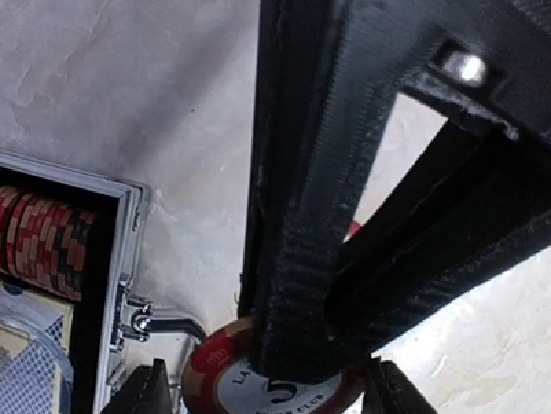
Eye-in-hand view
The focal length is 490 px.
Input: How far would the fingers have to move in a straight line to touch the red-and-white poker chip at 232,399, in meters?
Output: 0.008
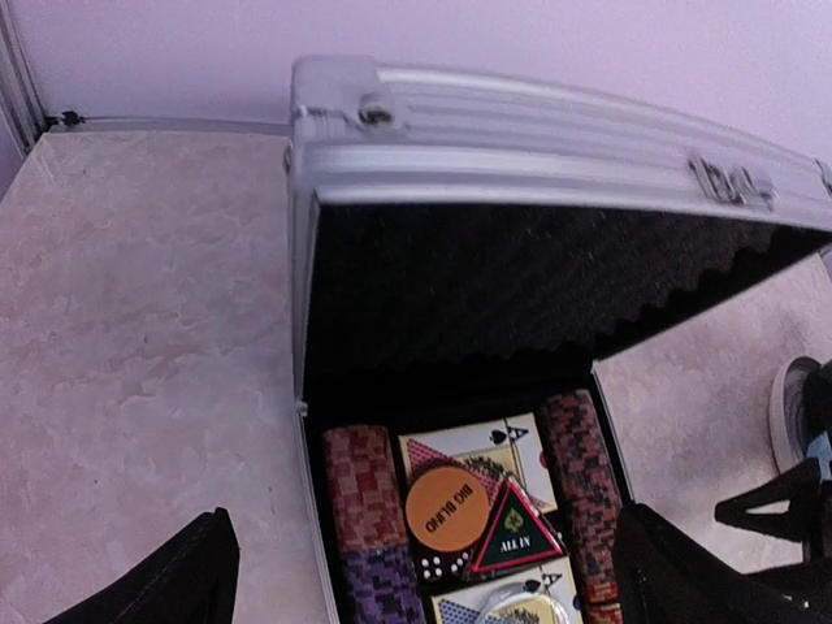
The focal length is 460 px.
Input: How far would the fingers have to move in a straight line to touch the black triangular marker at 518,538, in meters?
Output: 0.181
